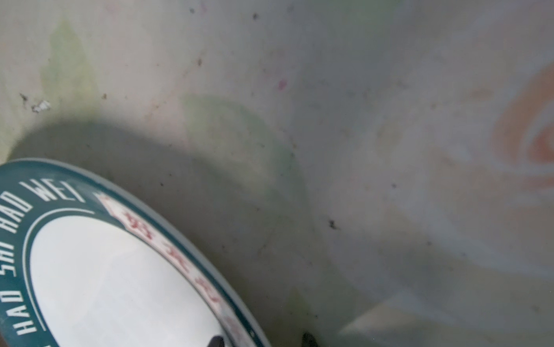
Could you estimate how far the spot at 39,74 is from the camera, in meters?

0.10 m

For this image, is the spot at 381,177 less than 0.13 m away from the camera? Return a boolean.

true

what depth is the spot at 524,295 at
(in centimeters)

7 cm

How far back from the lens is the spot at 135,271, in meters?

0.10 m

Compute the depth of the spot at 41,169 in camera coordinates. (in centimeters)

8 cm

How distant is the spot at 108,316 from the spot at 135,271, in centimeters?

4 cm

